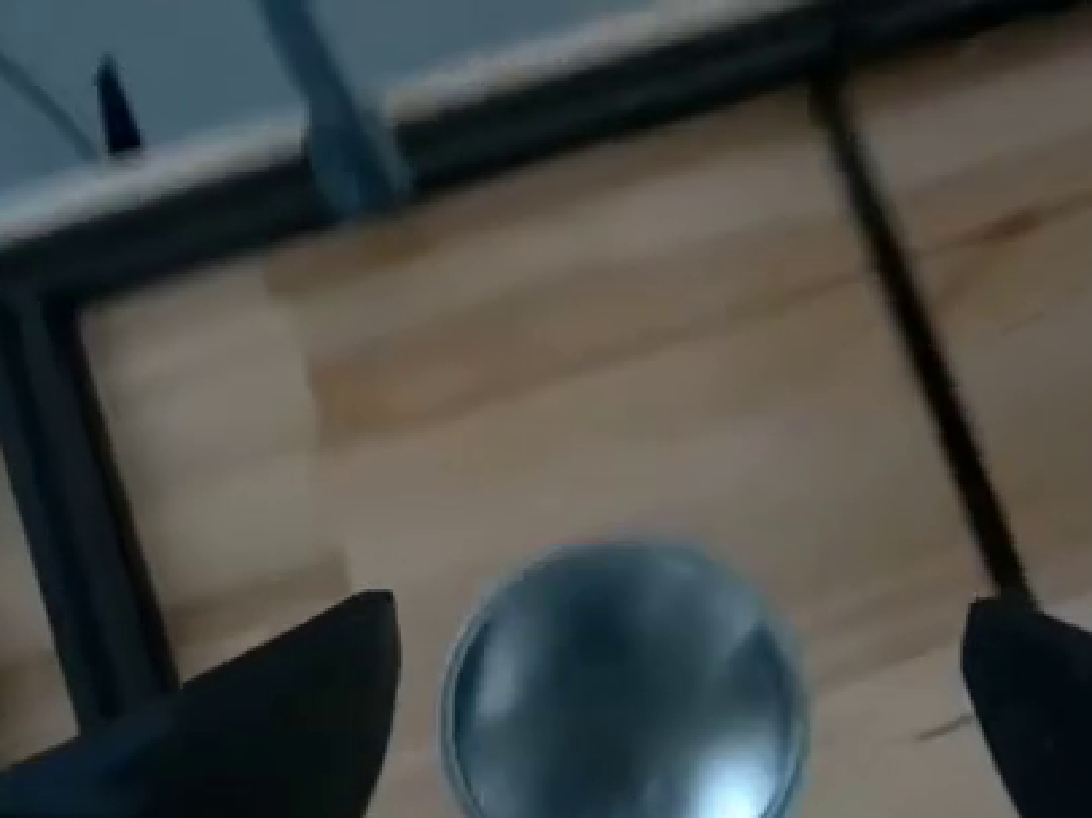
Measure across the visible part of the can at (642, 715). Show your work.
True size ≈ 6.7 cm
Edge pixels: (447, 778), (793, 668)
Size in the image = √((793 - 447)² + (778 - 668)²) = 363 px
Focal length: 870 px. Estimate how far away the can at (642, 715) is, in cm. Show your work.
Depth = focal length · true size / size in the image = 870 · 6.7 / 363 = 16.1 cm
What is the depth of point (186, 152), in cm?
25.7
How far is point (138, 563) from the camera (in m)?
0.248
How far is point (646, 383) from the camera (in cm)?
26.5
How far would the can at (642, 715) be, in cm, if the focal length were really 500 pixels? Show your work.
Depth = focal length · true size / size in the image = 500 · 6.7 / 363 = 9.2 cm
